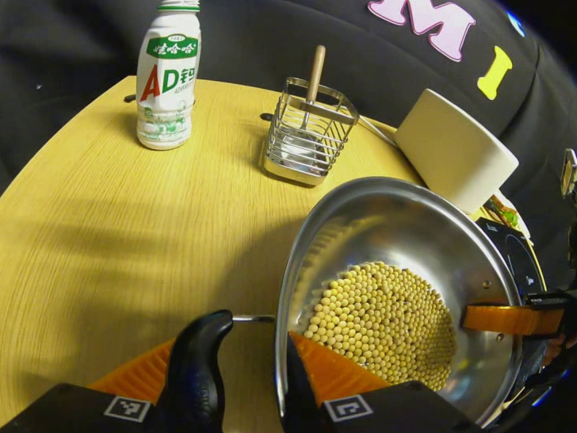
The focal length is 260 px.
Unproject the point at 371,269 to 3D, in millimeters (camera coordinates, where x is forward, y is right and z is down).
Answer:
(232, 81, 55)

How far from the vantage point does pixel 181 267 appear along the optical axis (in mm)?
173

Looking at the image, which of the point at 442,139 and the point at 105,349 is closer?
the point at 105,349

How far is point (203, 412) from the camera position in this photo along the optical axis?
0.06 meters

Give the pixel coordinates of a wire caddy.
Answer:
(308, 143)

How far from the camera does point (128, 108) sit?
299mm

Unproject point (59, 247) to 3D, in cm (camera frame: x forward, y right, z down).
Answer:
(13.9, -17.5, 2.6)

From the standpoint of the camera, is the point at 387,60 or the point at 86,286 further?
the point at 387,60

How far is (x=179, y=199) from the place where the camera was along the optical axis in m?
0.22

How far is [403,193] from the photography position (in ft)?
0.71

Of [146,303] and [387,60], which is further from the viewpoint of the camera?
[387,60]

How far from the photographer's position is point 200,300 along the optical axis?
0.16 m

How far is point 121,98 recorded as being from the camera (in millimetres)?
315

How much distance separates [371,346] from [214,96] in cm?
46.7

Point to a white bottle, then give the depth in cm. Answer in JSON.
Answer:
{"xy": [167, 72], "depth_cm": 18.5}

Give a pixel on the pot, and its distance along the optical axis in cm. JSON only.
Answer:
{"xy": [405, 231], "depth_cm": 23.8}

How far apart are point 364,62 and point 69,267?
74.4 cm

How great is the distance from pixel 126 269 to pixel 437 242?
0.29 m

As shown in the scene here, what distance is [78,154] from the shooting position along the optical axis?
0.682ft

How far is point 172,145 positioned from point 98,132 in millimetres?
114
